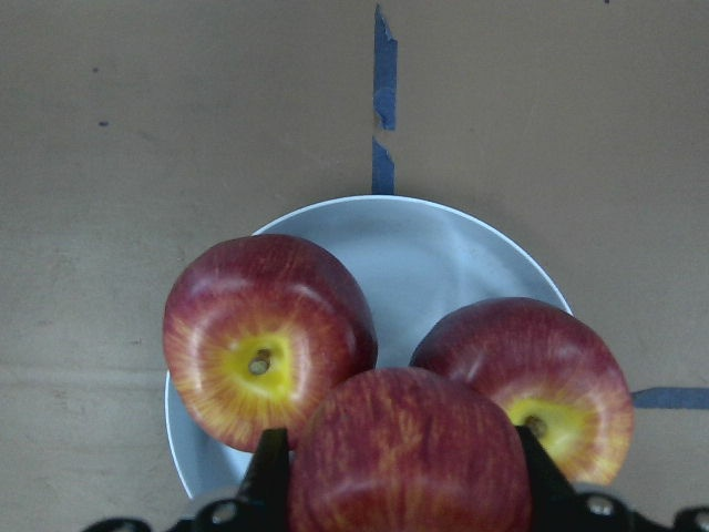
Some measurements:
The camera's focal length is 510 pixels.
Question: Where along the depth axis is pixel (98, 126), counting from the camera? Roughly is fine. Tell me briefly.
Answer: Estimated at 23 cm.

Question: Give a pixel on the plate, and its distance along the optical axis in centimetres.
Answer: (432, 261), 23 cm

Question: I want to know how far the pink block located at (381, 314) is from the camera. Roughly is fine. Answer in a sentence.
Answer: I don't see a pink block.

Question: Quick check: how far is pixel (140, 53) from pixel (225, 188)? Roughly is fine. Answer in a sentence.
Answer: The distance is about 7 cm.

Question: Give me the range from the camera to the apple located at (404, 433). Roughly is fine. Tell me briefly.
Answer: Approximately 12 cm.

